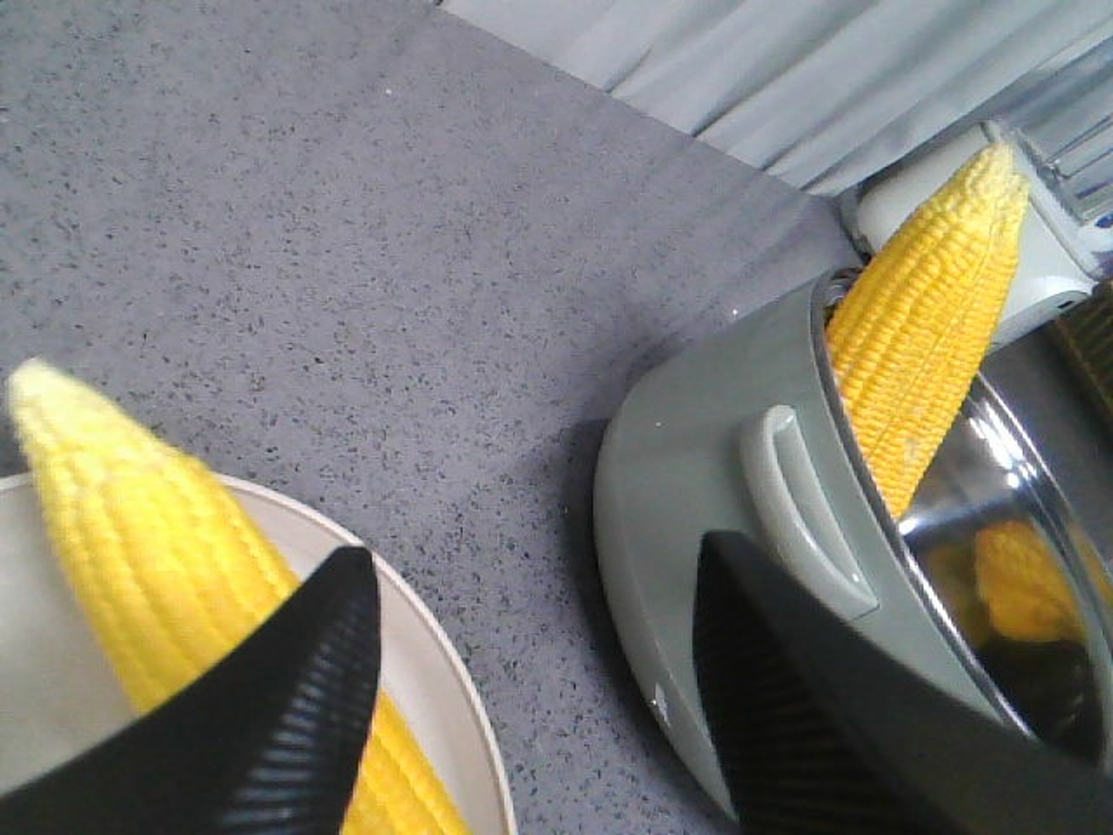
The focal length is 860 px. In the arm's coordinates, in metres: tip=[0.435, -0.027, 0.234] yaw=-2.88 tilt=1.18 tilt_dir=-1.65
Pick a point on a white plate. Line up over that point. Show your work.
White plate: at (63, 703)
Where the gripper would land: (118, 817)
Offset right in the picture ≈ -0.021 m
Offset up in the picture ≈ 0.022 m
Picture right, in the arm's axes = (cos(yaw), sin(yaw)) = (cos(-2.88), sin(-2.88)) = (-0.966, -0.259)
Picture up, in the arm's axes = (-sin(yaw), cos(yaw)) = (0.259, -0.966)
Move = offset right · picture right + offset up · picture up = -0.021 · (-0.966, -0.259) + 0.022 · (0.259, -0.966) = (0.026, -0.016) m
Goal = tip + move = (0.435, -0.027) + (0.026, -0.016) = (0.461, -0.043) m
Distance to move = √(0.026² + (-0.016)²) = 0.031 m
Lined up before the move (within 0.02 m)? 0.031 ≥ 0.02, so no
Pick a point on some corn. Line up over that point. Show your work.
Corn: at (910, 331)
Where the gripper would land: (118, 817)
Offset right in the picture ≈ 0.199 m
Offset up in the picture ≈ 0.174 m
Picture right, in the arm's axes = (cos(yaw), sin(yaw)) = (cos(-2.88), sin(-2.88)) = (-0.966, -0.259)
Picture up, in the arm's axes = (-sin(yaw), cos(yaw)) = (0.259, -0.966)
Move = offset right · picture right + offset up · picture up = 0.199 · (-0.966, -0.259) + 0.174 · (0.259, -0.966) = (-0.147, -0.220) m
Goal = tip + move = (0.435, -0.027) + (-0.147, -0.220) = (0.288, -0.247) m
Distance to move = √((-0.147)² + (-0.220)²) = 0.265 m
Lined up before the move (within 0.02 m)? 0.265 ≥ 0.02, so no
